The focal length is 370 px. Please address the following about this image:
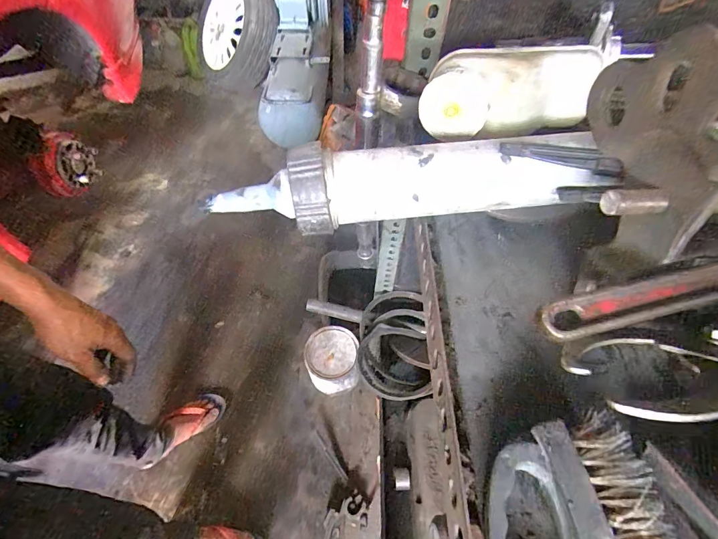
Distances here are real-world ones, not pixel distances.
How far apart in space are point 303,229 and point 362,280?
112.7cm

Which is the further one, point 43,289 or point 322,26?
point 322,26

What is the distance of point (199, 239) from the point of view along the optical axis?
150.9 cm

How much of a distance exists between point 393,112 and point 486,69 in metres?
0.11

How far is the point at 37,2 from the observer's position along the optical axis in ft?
3.33

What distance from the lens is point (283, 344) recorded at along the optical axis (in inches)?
49.90

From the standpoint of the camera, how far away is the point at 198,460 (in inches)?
42.34

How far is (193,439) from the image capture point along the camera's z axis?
110.3cm

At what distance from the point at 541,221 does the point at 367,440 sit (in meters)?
0.96

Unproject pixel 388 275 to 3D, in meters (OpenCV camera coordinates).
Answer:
(0.057, 0.012, 0.730)

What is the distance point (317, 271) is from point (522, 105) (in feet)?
3.87

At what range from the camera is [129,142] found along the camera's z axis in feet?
6.33

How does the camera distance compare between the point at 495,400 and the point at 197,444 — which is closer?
the point at 495,400

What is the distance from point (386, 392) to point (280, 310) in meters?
0.78

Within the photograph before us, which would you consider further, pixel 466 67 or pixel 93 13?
pixel 93 13

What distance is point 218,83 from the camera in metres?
2.01

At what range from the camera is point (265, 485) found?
3.433 ft

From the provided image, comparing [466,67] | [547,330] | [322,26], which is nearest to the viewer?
[547,330]

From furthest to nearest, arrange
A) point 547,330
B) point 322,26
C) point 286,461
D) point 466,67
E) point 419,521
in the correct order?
point 322,26 > point 286,461 > point 419,521 > point 466,67 > point 547,330

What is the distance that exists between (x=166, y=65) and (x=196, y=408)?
1.92m

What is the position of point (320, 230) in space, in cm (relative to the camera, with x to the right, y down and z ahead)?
(-2.9, -3.0, 28.1)

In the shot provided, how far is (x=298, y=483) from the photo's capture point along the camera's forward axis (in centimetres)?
104.6

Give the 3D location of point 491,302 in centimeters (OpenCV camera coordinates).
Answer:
(10.0, 2.5, 28.0)
